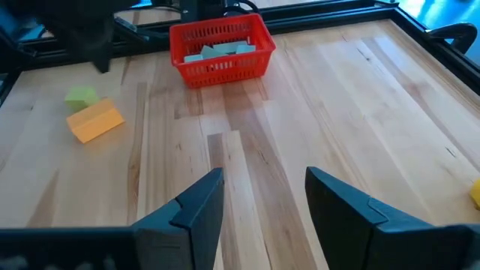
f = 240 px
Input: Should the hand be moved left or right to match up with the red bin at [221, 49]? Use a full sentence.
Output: To line up with the red bin at [221, 49], the gripper must shift left.
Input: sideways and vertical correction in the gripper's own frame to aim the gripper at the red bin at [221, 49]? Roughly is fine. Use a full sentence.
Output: The sideways and vertical offset from the gripper's axis to the red bin at [221, 49] is 53 millimetres to the left and 48 millimetres up.
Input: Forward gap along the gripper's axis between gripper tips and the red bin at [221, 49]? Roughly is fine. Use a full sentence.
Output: The axial distance from the jaws to the red bin at [221, 49] is 366 millimetres.
